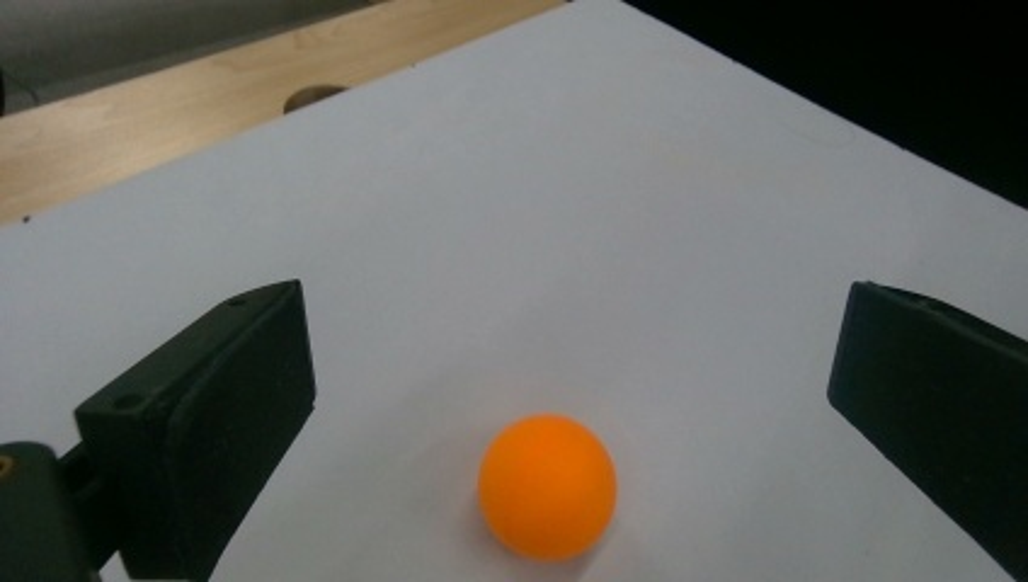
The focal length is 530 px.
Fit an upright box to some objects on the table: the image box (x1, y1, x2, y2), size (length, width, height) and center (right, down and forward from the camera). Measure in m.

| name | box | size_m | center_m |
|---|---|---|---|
| orange ball | [478, 415, 616, 560] | [0.037, 0.033, 0.037] | [0.008, 0.060, 0.154] |

